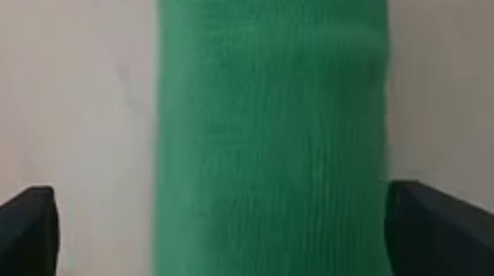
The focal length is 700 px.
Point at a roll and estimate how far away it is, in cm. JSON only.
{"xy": [272, 132], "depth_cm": 12.5}
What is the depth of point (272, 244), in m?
0.12
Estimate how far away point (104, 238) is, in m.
0.16
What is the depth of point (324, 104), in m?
0.13
